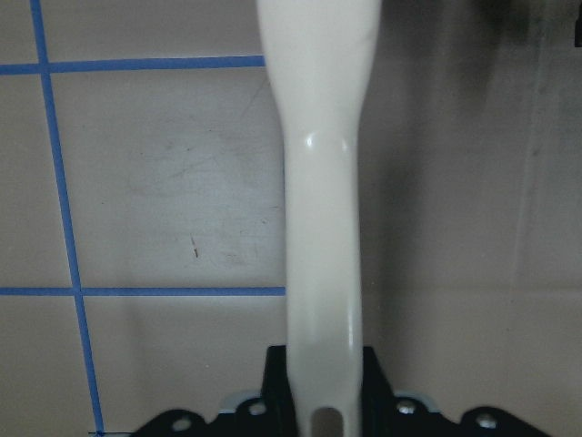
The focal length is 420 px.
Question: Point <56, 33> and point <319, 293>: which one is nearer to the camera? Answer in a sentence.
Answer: Of point <56, 33> and point <319, 293>, the one in front from the camera's view is point <319, 293>.

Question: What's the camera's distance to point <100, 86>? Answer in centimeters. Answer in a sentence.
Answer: Relative to the camera, point <100, 86> sits at a depth of 41.8 cm.

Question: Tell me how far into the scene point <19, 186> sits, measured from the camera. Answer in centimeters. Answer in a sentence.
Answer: The distance from the camera to point <19, 186> is 44.6 cm.

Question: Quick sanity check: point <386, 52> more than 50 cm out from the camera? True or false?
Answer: false

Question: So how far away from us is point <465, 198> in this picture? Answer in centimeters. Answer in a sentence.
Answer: Relative to the camera, point <465, 198> sits at a depth of 42.8 cm.

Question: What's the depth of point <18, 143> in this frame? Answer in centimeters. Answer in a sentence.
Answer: The z-distance from the camera to point <18, 143> is 43.5 cm.

